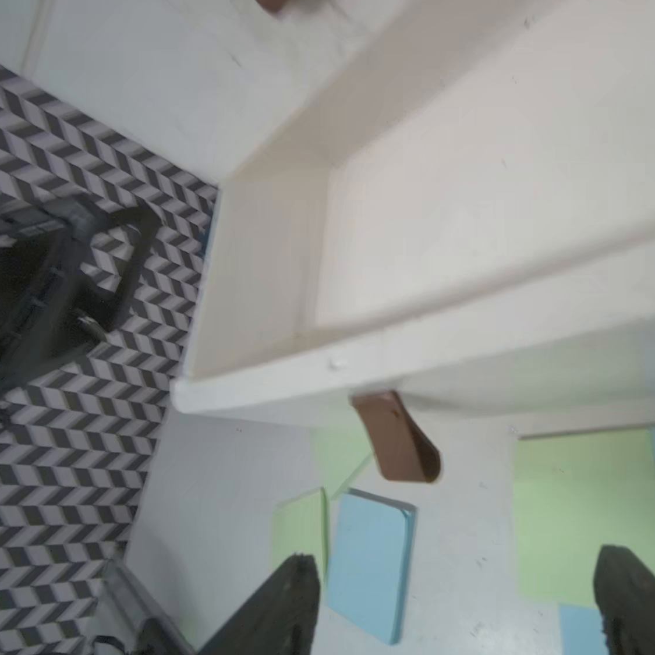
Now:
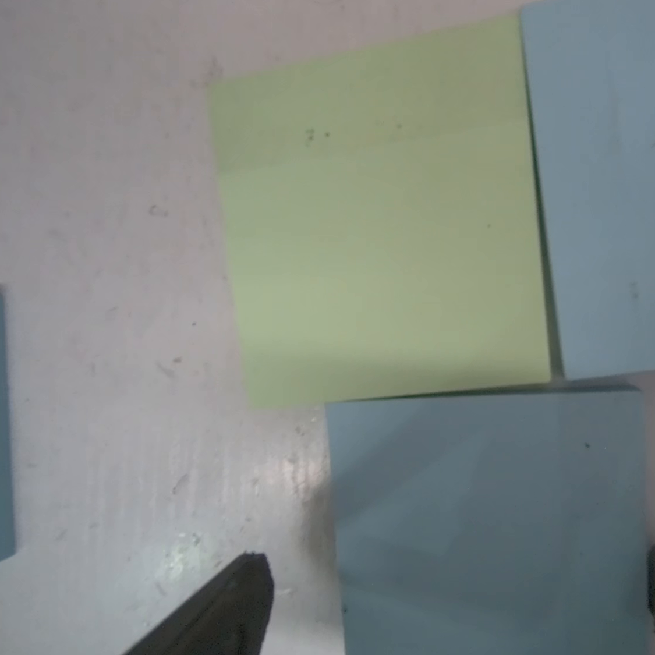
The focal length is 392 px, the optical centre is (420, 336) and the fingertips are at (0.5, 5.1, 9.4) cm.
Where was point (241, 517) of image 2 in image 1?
out of view
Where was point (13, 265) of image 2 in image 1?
[422, 499]
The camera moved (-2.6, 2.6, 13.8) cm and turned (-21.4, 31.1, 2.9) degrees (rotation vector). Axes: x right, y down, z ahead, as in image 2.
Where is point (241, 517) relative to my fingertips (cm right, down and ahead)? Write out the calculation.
Same point in image 1: out of view, so can't triangulate
Depth ≈ 10.9 cm
Right of the camera ≈ -5.0 cm
Down from the camera ≈ 4.7 cm
Offset = (right, down, depth) - fingertips = (-5.0, 4.7, 10.9) - (0.5, 5.1, 9.4) = (-5.5, -0.4, 1.5) cm
Between the fingers? no
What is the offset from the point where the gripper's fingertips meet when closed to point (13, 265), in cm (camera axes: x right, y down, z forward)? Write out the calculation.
Same point in image 1: (422, 499)
Lens distortion: small
Corrected for the turn = (422, 499) rotated by (21.4, -31.1, -2.9) degrees = (200, 358)
Parallax in x = 200 - 13 = 187 px
Pixels from centre = 200 - 420 = -220 px
Depth = (focal length * move right - pixels from centre * move ahead) / parallax = (392 * (-2.6) - (-220) * 13.8) / 187 = (-1019.2 - (-3036)) / 187 = 2016.8 / 187 = 10.8 cm
Right of the camera ≈ -11.3 cm
Down from the camera ≈ -1.8 cm
Offset = (right, down, depth) - fingertips = (-11.3, -1.8, 10.8) - (0.5, 5.1, 9.4) = (-11.8, -6.9, 1.4) cm
Between the fingers? no
